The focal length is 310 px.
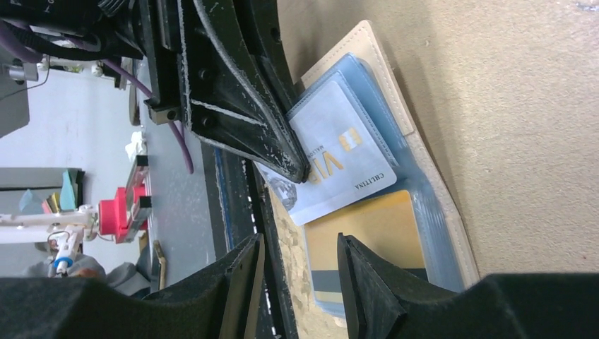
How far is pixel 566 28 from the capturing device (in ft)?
0.357

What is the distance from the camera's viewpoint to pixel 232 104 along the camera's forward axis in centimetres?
17.7

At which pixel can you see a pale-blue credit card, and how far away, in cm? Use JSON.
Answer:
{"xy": [339, 152], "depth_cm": 14.9}

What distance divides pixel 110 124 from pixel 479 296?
3239 millimetres

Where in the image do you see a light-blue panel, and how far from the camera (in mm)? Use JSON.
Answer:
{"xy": [417, 190], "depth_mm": 141}

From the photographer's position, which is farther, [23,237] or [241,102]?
[23,237]

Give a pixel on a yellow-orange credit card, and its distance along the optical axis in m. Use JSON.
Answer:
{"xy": [367, 229], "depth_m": 0.165}

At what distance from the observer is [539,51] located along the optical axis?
0.379ft

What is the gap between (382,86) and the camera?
5.51 inches

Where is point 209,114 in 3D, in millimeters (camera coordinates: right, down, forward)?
(-59, -36, 190)

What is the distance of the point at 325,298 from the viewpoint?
19.6 centimetres

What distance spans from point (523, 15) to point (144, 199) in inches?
31.25

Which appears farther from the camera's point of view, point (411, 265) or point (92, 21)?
point (92, 21)

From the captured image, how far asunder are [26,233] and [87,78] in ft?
7.919

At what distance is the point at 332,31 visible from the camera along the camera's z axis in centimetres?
21.2

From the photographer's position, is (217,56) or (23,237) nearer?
(217,56)

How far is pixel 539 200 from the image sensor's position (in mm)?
116

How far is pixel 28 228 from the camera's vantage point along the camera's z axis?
34.61 inches

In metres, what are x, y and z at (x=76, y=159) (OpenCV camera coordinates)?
(-1.899, -0.107, 2.521)

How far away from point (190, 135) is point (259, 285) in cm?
38.3
